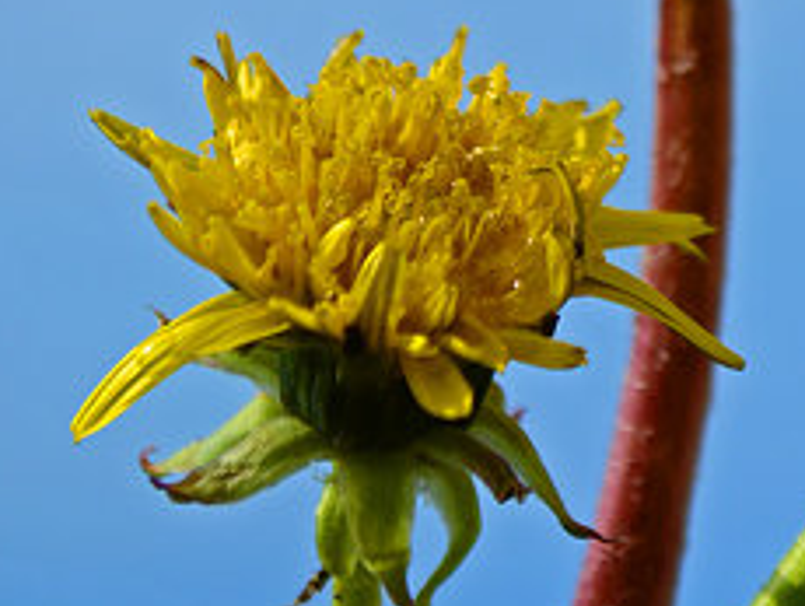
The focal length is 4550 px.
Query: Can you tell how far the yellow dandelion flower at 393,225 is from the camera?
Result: Its depth is about 0.186 m.
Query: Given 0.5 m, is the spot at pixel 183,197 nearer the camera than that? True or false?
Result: True.
